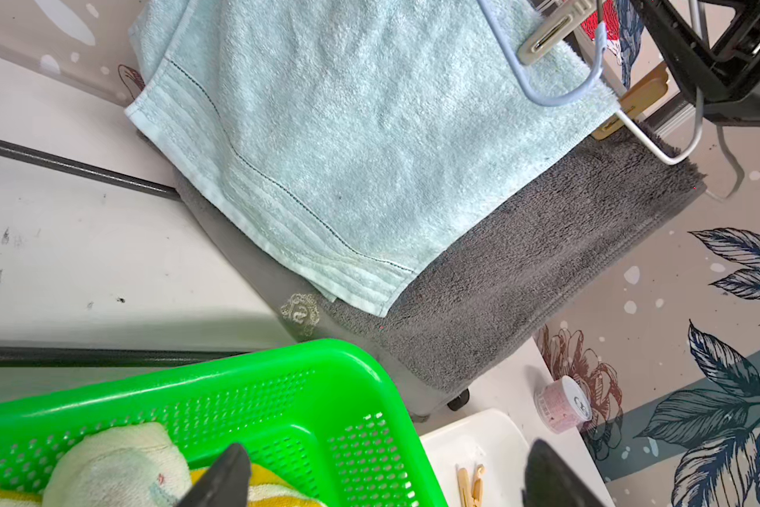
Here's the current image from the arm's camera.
The TCP reaches the peg at (578,7) after a tool-frame translation of 11.3 cm right, 9.5 cm up and 19.9 cm forward.
